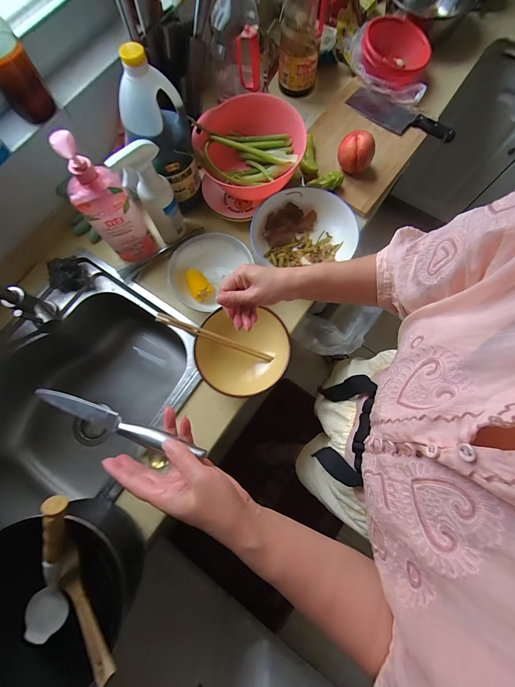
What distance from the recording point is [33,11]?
529 mm

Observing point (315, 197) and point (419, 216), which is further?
point (419, 216)

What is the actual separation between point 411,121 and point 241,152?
1.485ft

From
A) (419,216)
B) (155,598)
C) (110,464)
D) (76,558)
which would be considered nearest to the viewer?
(110,464)

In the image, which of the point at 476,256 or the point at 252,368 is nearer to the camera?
the point at 476,256

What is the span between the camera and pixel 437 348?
0.245m

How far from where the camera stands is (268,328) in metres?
0.557

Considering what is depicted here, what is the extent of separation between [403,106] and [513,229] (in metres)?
0.731

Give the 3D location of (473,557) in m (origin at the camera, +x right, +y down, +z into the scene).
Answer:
(0.136, 0.135, 0.177)

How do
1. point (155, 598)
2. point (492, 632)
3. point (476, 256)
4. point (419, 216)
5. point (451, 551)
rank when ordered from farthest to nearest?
point (419, 216) → point (155, 598) → point (476, 256) → point (451, 551) → point (492, 632)

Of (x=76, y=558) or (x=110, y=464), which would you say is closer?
(x=110, y=464)

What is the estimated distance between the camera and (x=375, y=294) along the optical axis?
1.322 feet

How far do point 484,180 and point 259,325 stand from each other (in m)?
1.462

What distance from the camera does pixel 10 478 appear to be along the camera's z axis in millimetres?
631

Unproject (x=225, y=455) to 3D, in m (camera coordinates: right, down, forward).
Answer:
(-0.132, 0.467, 1.175)

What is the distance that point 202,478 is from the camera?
0.275 meters

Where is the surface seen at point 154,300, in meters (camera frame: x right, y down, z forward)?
(-0.225, -0.094, 0.617)

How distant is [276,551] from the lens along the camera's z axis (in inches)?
10.68

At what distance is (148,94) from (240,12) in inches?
9.26

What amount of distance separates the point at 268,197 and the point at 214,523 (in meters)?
0.610

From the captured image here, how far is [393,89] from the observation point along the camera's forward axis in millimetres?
681

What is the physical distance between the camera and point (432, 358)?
0.248m

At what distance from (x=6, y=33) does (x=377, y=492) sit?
0.770 metres
